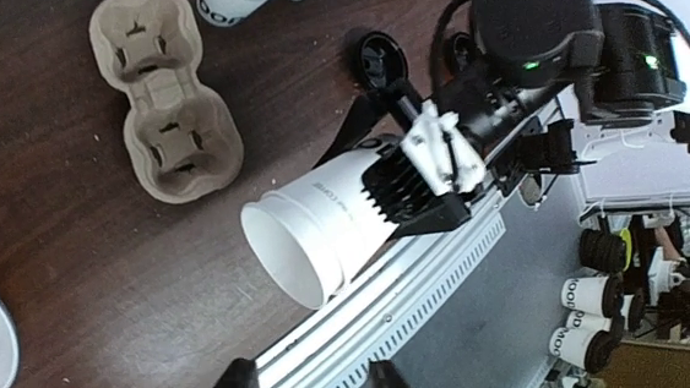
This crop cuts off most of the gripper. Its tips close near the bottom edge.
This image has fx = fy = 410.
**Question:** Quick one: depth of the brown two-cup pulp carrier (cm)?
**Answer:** Somewhere near 36.4 cm.

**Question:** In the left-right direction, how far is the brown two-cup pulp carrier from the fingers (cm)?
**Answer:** Maybe 13.7 cm to the left.

